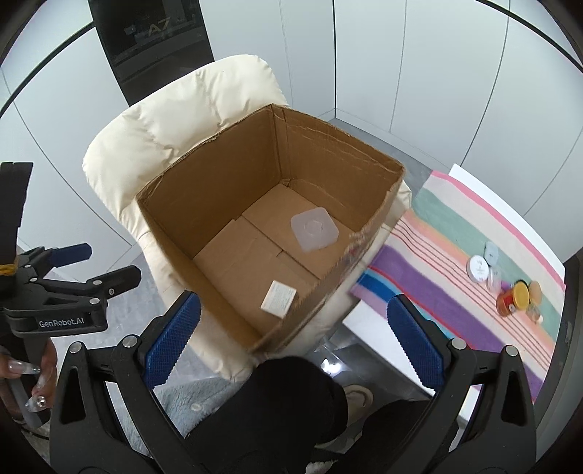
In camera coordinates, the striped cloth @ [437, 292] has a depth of thirty-three centimetres.
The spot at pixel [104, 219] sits seventy-two centimetres from the camera.
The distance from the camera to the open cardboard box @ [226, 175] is forty centimetres.
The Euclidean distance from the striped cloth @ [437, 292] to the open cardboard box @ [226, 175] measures forty-four centimetres.
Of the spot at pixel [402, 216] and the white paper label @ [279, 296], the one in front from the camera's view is the white paper label @ [279, 296].
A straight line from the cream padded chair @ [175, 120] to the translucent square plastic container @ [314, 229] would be thirty-nine centimetres long.
